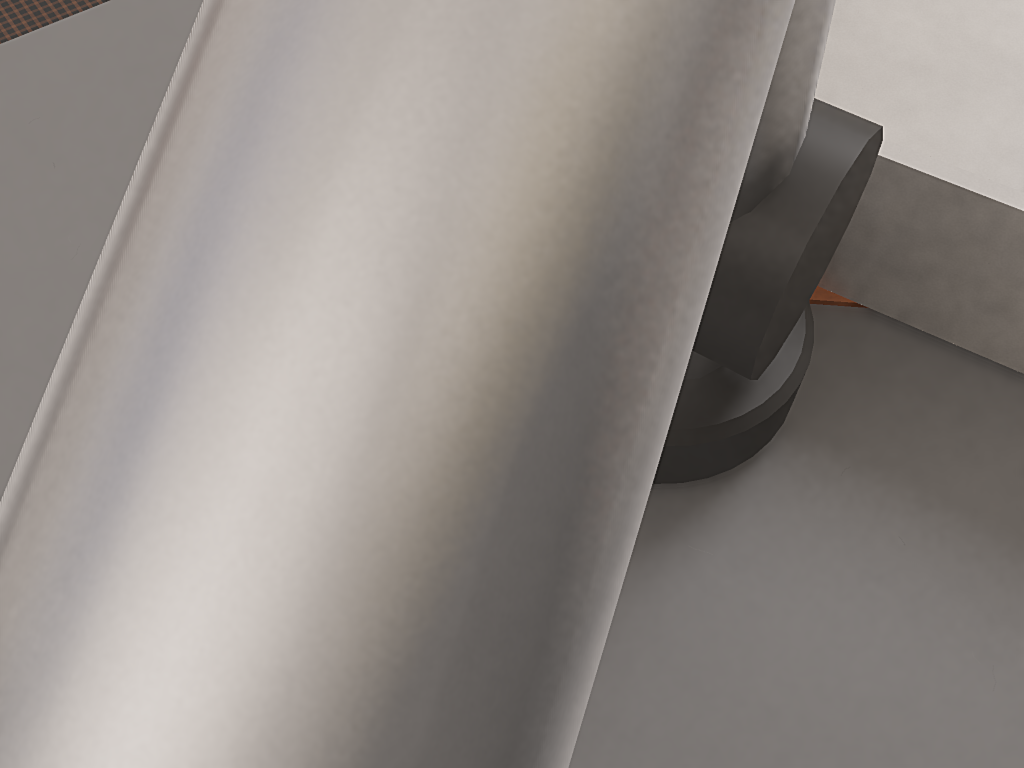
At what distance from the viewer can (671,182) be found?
0.11 m

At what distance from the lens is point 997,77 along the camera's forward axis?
1.655ft

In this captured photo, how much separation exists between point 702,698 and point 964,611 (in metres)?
0.10

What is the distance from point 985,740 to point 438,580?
313mm

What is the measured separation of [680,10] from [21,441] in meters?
0.36

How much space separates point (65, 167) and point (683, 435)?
299mm

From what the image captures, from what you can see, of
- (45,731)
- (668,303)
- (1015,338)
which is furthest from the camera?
(1015,338)

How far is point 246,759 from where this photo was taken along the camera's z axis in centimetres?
8.5

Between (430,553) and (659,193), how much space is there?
41 mm

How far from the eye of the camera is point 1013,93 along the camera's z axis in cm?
49.9

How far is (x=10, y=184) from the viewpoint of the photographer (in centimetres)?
47.1

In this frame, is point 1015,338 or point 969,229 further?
point 1015,338

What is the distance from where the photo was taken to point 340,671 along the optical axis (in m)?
0.09

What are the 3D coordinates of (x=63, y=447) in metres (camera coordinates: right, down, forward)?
(-0.040, 0.006, 0.097)

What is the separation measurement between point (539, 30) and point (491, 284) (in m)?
0.02

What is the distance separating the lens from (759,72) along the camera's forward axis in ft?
0.39

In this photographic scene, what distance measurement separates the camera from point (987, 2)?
1.752 ft

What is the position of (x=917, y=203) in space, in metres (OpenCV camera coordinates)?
(0.143, -0.064, 0.384)

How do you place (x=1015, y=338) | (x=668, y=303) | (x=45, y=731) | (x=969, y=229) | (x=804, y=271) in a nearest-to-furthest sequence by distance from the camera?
(x=45, y=731) → (x=668, y=303) → (x=804, y=271) → (x=969, y=229) → (x=1015, y=338)

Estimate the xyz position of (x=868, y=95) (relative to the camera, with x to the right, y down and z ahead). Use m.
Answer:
(0.163, -0.132, 0.497)

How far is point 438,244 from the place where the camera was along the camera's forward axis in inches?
3.68

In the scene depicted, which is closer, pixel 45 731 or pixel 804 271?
pixel 45 731

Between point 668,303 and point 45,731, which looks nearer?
point 45,731
